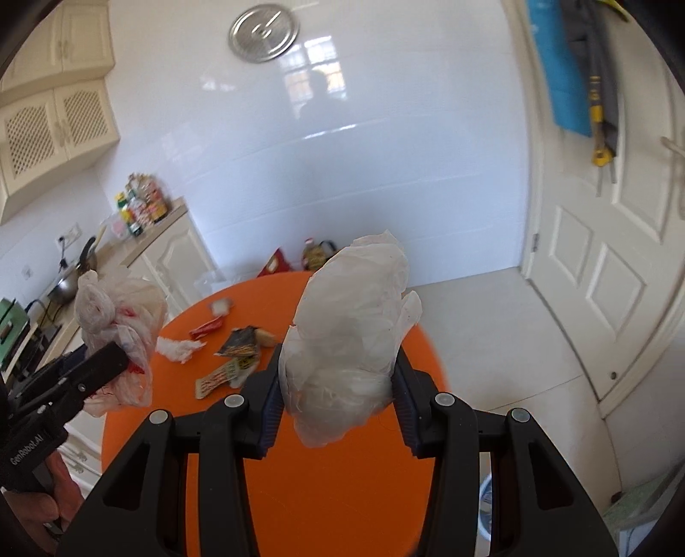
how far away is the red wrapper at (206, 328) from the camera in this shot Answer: About 44.0 cm from the camera.
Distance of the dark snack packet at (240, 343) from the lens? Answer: It's roughly 36.7 cm from the lens.
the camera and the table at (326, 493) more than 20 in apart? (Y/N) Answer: N
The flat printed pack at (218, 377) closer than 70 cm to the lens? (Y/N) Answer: Y
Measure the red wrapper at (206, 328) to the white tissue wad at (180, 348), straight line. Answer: Looks like 6.5 cm.
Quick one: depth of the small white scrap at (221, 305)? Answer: Roughly 46.5 cm.
